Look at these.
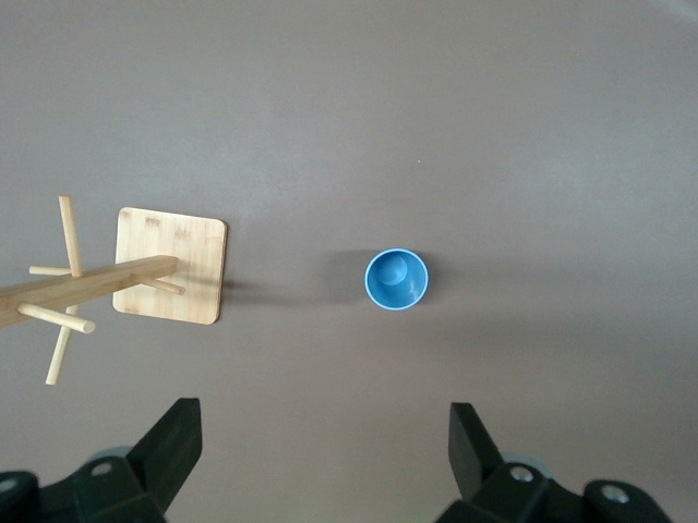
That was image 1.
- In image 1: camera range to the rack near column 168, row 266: 608 mm
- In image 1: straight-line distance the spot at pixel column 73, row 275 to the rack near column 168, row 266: 191 mm
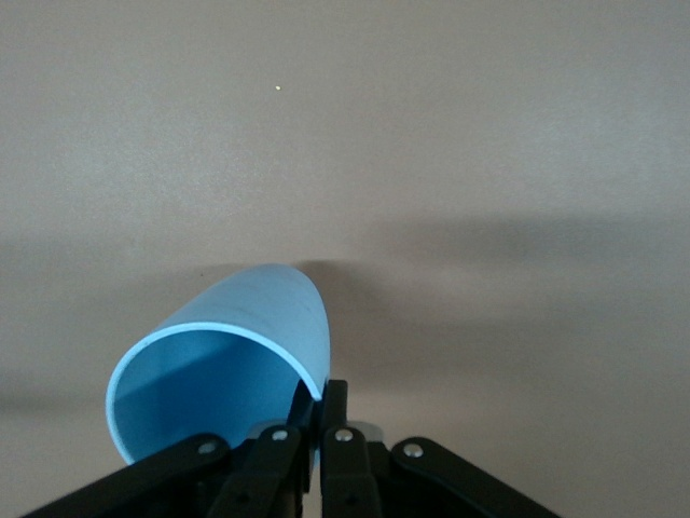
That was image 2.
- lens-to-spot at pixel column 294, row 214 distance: 280 mm
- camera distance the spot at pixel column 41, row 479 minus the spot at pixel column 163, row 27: 44 mm
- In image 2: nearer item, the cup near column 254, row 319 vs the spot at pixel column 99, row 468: the cup near column 254, row 319
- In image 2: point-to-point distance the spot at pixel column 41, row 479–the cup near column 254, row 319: 281 mm
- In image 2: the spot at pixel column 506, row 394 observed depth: 297 mm
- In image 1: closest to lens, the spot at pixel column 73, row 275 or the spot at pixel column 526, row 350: the spot at pixel column 73, row 275
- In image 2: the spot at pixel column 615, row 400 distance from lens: 297 mm
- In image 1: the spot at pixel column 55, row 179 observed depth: 633 mm
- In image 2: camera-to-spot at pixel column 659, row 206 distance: 279 mm
